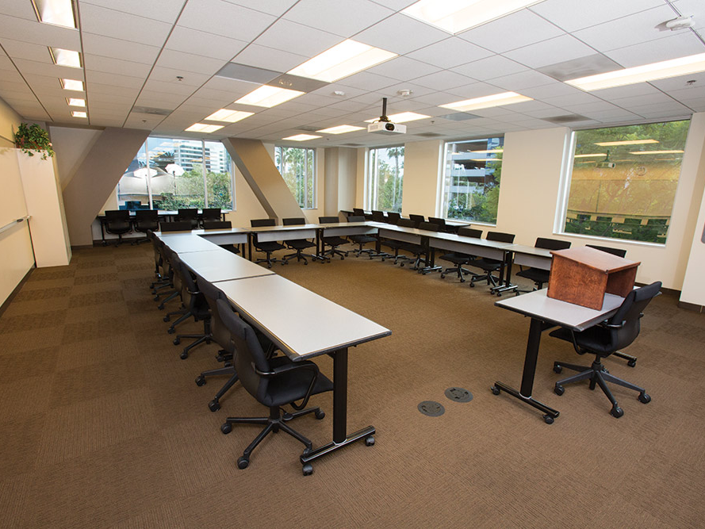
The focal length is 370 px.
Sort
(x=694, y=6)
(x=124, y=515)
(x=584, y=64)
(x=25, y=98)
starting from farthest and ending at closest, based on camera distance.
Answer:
1. (x=25, y=98)
2. (x=584, y=64)
3. (x=694, y=6)
4. (x=124, y=515)

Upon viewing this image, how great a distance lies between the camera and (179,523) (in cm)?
182

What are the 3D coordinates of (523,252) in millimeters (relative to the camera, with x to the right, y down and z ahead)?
(2480, -174, 5280)

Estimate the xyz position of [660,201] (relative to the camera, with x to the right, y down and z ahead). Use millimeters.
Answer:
(5161, -1065, 6068)

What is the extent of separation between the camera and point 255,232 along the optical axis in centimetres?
685

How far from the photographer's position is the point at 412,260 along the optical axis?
26.0 feet

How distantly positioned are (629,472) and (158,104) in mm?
6964

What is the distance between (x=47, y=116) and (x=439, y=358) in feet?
27.7

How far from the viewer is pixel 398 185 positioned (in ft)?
36.7

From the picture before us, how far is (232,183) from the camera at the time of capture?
1122cm

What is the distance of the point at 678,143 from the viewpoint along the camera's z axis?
5.83 meters

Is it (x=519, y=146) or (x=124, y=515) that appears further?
(x=519, y=146)

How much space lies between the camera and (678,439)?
2.47 m

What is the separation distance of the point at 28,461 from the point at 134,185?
30.2ft

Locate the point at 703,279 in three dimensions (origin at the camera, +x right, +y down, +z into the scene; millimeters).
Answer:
(4915, 209, 5056)

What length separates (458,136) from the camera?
28.5 feet

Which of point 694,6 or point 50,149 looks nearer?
point 694,6

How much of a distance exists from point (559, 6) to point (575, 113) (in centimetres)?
382

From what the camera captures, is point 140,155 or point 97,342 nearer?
point 97,342

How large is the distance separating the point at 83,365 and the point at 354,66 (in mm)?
3952

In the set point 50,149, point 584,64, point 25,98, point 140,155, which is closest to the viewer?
point 584,64

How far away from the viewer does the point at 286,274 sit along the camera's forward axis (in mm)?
6716

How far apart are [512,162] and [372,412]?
6942 mm
